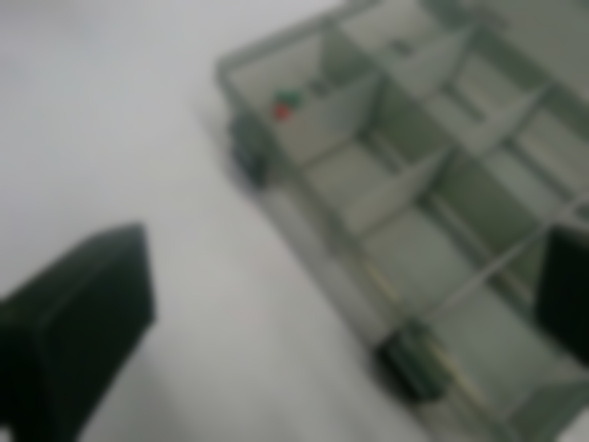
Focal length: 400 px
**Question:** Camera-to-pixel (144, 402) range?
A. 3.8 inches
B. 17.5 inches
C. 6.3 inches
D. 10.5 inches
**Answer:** C. 6.3 inches

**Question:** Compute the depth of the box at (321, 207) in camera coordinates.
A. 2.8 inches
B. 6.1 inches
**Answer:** B. 6.1 inches

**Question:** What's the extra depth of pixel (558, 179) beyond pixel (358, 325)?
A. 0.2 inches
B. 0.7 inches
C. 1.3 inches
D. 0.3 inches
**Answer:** C. 1.3 inches

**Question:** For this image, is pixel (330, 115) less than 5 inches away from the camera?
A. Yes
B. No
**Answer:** B. No

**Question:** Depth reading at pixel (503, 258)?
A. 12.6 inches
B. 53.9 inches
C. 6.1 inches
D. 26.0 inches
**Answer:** C. 6.1 inches

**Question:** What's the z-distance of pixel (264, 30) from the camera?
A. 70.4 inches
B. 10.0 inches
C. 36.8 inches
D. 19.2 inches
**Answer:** B. 10.0 inches

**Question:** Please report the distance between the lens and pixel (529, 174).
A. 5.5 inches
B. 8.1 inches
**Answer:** B. 8.1 inches

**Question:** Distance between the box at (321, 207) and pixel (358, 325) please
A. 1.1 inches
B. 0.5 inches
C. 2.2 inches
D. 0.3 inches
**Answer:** C. 2.2 inches

